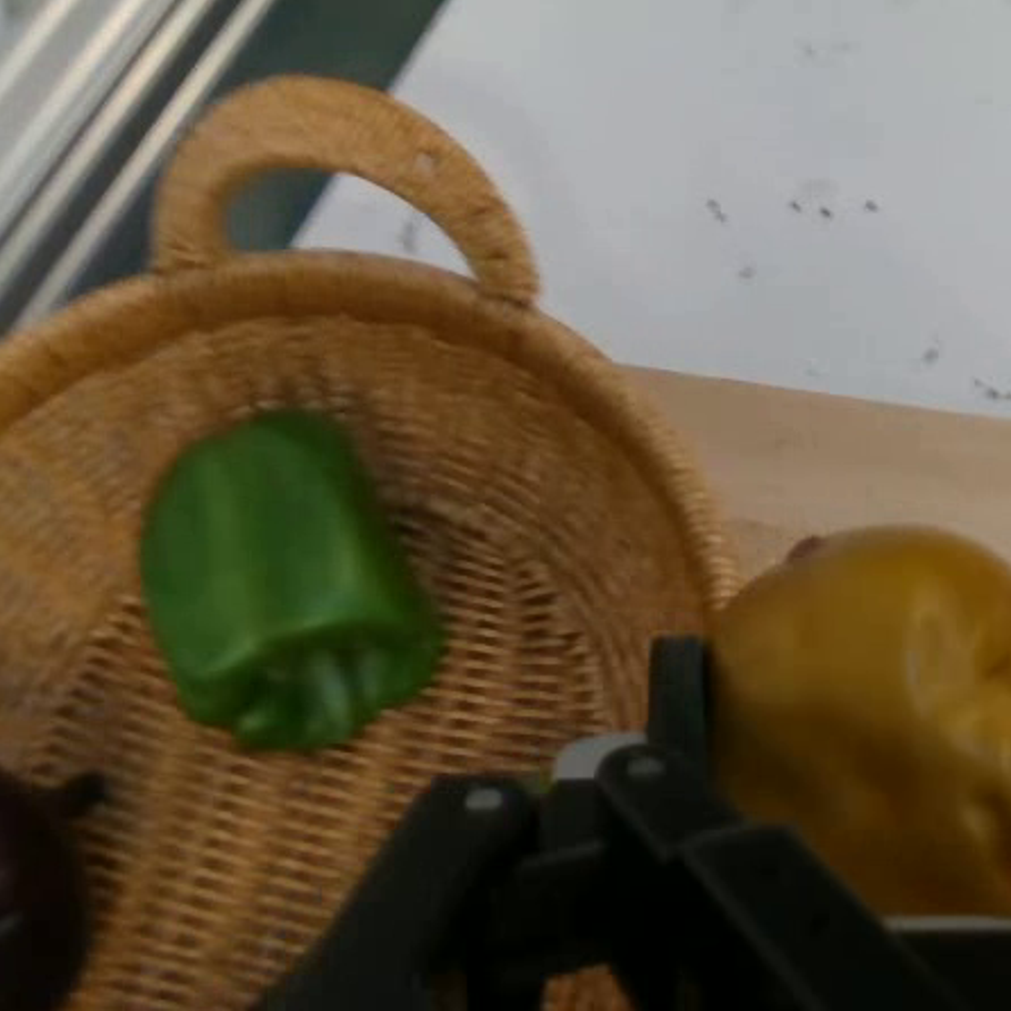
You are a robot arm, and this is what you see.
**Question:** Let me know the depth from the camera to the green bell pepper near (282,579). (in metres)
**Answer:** 0.347

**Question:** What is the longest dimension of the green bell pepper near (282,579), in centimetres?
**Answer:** 9.1

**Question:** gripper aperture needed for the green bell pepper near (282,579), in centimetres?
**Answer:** 6.4

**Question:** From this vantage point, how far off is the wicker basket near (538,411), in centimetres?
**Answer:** 38.6

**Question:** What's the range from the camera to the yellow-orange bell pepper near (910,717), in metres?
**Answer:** 0.156

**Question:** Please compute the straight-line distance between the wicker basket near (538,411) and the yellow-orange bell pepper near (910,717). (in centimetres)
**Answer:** 24.1

